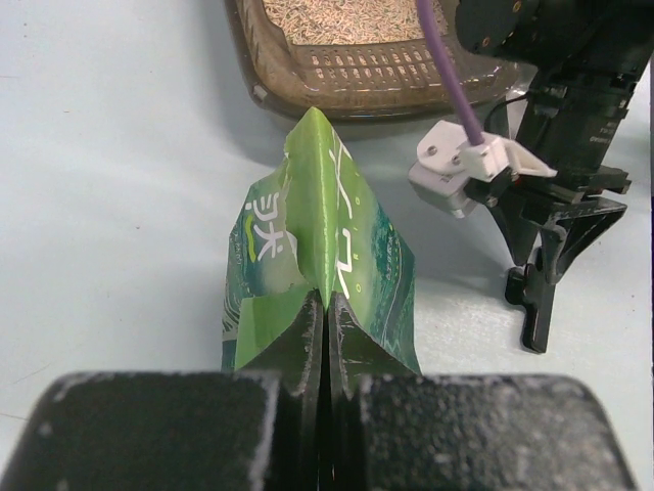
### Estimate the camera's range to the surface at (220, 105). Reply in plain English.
Looking through the camera, the surface at (220, 105) is about 383 mm away.

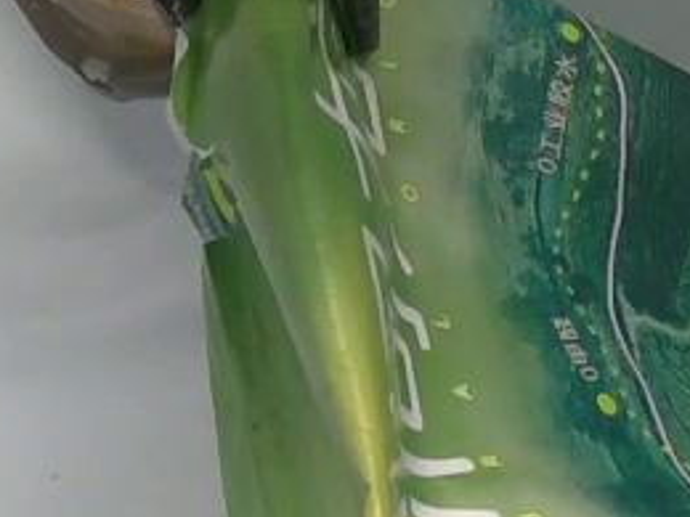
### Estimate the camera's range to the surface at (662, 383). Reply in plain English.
Looking through the camera, the surface at (662, 383) is about 200 mm away.

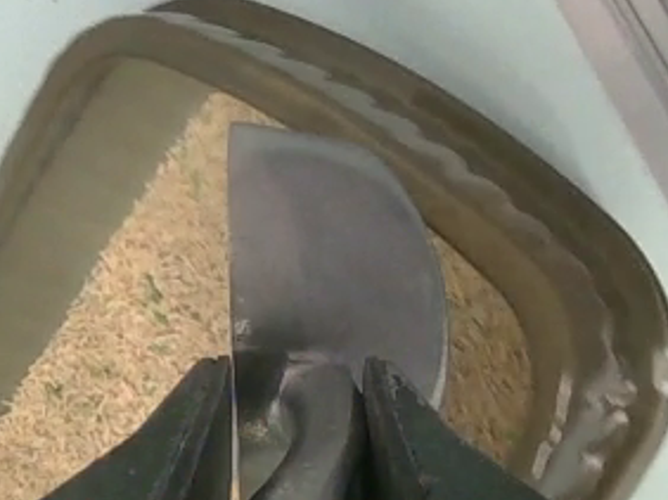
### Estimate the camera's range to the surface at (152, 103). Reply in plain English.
Looking through the camera, the surface at (152, 103) is about 381 mm away.

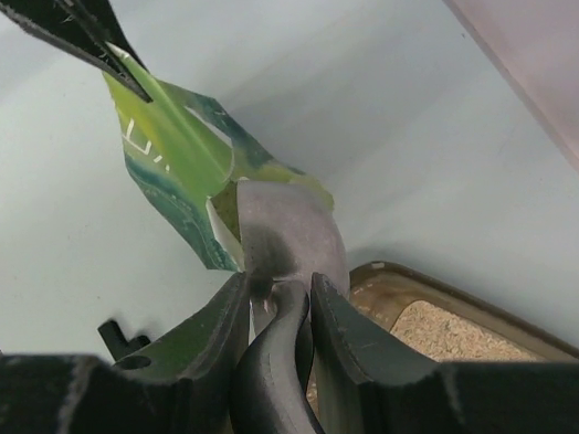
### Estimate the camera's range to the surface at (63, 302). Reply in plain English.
Looking through the camera, the surface at (63, 302) is about 495 mm away.

